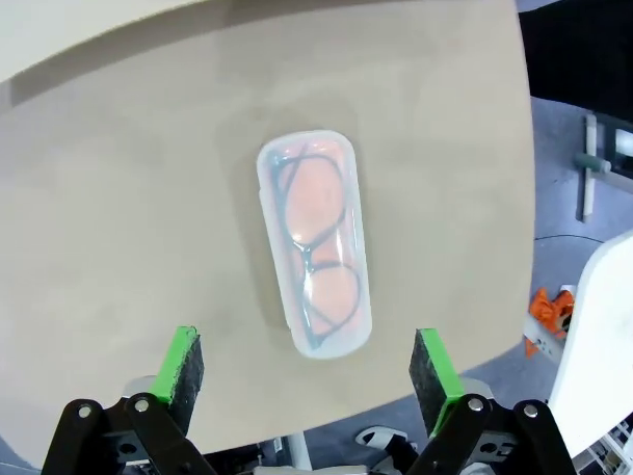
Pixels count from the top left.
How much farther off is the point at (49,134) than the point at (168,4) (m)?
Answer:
about 0.045 m
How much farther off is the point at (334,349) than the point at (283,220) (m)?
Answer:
about 0.048 m
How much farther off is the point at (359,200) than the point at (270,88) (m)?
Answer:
about 0.039 m
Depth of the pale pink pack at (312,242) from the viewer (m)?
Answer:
about 0.268 m
